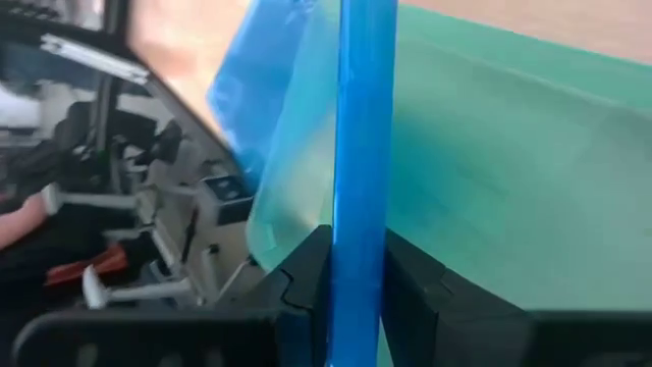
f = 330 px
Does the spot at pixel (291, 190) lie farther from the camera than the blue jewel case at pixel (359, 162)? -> Yes
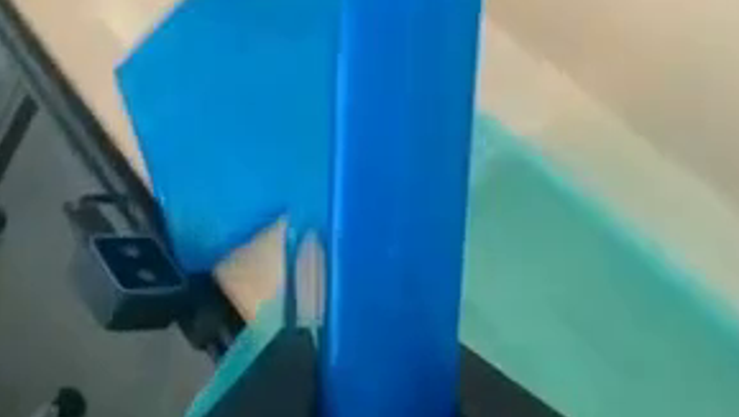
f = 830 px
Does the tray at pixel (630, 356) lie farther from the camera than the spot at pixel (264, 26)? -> No
